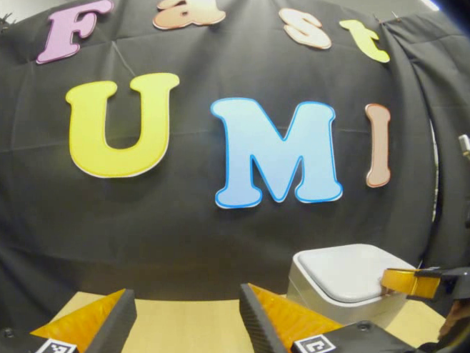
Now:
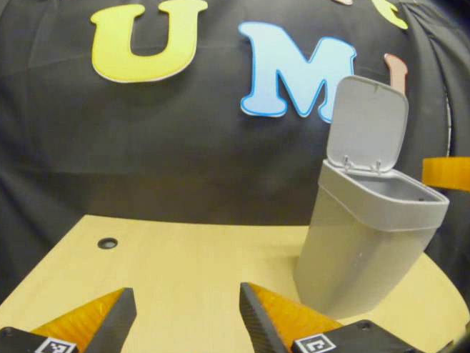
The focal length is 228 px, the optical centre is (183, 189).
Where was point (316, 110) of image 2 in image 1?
[293, 192]
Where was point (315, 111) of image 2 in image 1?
[291, 194]
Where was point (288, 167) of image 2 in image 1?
[268, 247]
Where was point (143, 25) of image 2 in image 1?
[117, 107]
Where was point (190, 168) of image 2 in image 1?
[170, 256]
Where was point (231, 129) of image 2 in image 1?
[209, 220]
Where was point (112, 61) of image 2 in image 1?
[89, 152]
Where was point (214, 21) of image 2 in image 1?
[187, 98]
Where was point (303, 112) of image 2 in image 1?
[279, 197]
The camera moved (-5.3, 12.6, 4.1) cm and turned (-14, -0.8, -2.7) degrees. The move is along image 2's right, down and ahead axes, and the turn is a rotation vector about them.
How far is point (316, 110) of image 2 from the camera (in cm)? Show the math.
Same point in image 1: (293, 192)
Lens distortion: too large to triangulate
Estimated depth ≈ 53.1 cm
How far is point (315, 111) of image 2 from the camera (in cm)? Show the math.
Same point in image 1: (291, 194)
Lens distortion: too large to triangulate
Estimated depth ≈ 53.4 cm
